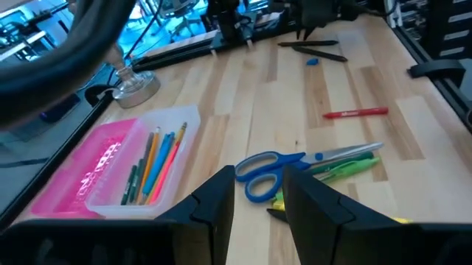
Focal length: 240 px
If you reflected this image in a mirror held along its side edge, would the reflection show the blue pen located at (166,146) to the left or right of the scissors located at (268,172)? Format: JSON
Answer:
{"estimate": "right"}
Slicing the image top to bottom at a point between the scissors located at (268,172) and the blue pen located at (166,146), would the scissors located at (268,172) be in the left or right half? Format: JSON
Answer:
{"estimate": "right"}
